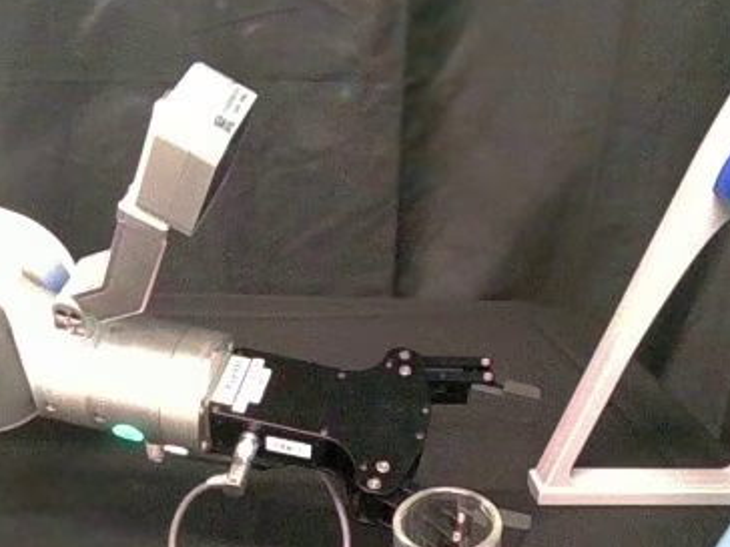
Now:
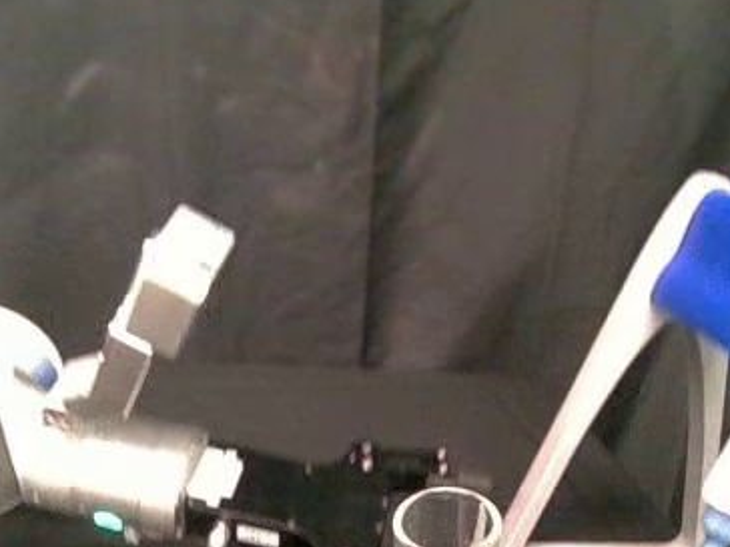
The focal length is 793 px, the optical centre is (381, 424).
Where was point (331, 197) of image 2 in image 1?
[360, 111]
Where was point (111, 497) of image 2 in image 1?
[130, 406]
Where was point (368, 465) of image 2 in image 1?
[406, 373]
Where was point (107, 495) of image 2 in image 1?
[125, 404]
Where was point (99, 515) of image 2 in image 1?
[119, 428]
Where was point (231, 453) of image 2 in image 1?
[258, 362]
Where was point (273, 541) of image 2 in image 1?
[305, 453]
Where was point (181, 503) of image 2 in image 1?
[205, 411]
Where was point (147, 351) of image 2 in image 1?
[161, 229]
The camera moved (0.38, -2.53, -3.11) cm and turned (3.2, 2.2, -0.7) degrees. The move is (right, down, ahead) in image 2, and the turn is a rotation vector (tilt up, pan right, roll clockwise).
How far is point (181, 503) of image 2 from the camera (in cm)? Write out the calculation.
Same point in image 1: (205, 411)
Lens distortion: small
With the camera's turn undone = (205, 411) rotated by (-3.2, -2.2, 0.7) degrees = (173, 453)
Parallax in y = 453 − 503 = -50 px
Pixels from centre = 453 − 424 = 29 px
Depth = (focal length × move down − pixels from centre × move ahead) ÷ parallax = (793 × (-2.53) − 29 × (-3.11)) ÷ (-50) = (-2006.29 − (-90.19)) ÷ (-50) = -1916.1 ÷ (-50) = 38.3 cm
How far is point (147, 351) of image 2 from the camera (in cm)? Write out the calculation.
Same point in image 1: (161, 229)
Lens distortion: small
With the camera's turn undone = (161, 229) rotated by (-3.2, -2.2, 0.7) degrees = (133, 271)
Parallax in y = 271 − 351 = -80 px
Pixels from centre = 271 − 424 = -153 px
Depth = (focal length × move down − pixels from centre × move ahead) ÷ parallax = (793 × (-2.53) − (-153) × (-3.11)) ÷ (-80) = (-2006.29 − 475.83) ÷ (-80) = -2482.12 ÷ (-80) = 31.0 cm
